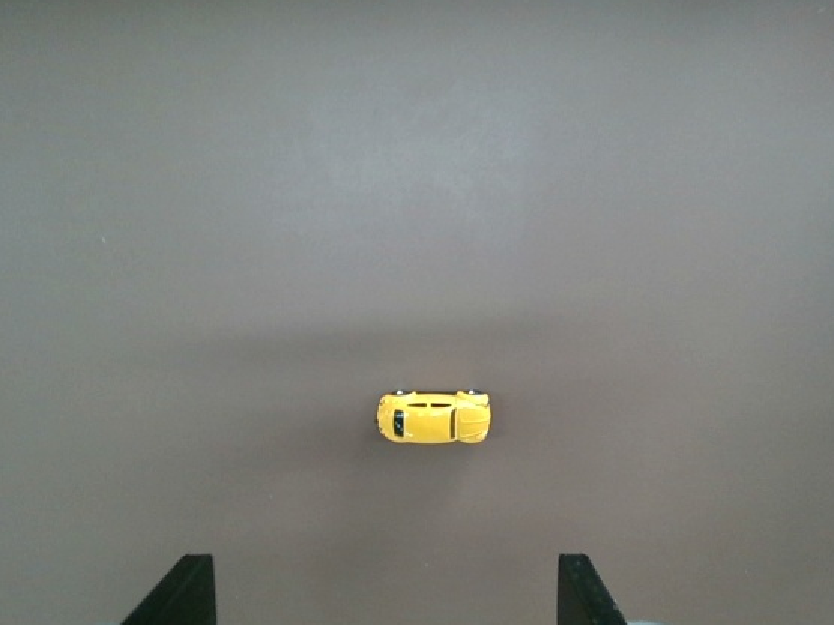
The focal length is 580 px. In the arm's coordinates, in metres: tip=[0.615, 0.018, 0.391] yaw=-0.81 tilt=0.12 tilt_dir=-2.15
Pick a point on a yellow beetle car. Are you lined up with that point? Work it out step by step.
Yellow beetle car: pixel (429, 418)
Where the gripper would land: (403, 328)
Offset right in the picture ≈ 0.021 m
Offset up in the picture ≈ -0.078 m
Picture right, in the arm's axes = (cos(yaw), sin(yaw)) = (cos(-0.81), sin(-0.81)) = (0.689, -0.724)
Picture up, in the arm's axes = (-sin(yaw), cos(yaw)) = (0.724, 0.689)
Move = offset right × picture right + offset up × picture up = 0.021 × (0.689, -0.724) + (-0.078) × (0.724, 0.689) = (-0.042, -0.069) m
New position = tip + move = (0.615, 0.018) + (-0.042, -0.069) = (0.573, -0.051) m
Length of the move = √((-0.042)² + (-0.069)²) = 0.081 m
Lined up (within 0.02 m)? 0.081 ≥ 0.02, so no
